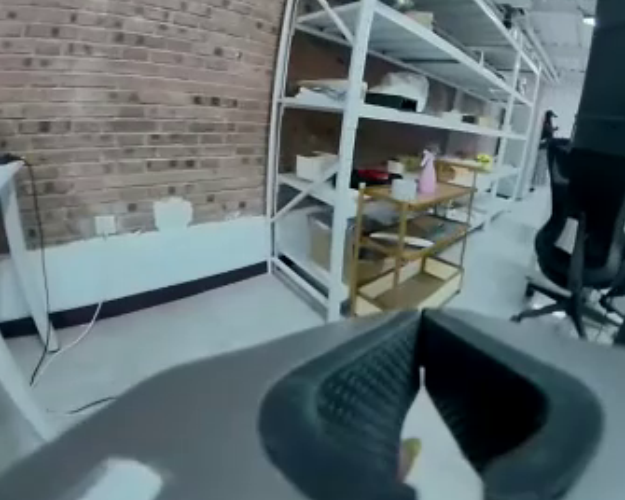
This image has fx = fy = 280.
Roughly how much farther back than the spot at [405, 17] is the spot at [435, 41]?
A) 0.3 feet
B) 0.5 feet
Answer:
B
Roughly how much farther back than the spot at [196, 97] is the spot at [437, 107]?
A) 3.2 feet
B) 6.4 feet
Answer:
A
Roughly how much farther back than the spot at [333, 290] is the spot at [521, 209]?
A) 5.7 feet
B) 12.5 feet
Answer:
A
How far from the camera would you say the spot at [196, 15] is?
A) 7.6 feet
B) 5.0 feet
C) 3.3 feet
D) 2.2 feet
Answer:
C
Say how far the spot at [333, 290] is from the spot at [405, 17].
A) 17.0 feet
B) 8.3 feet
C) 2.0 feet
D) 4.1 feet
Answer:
D
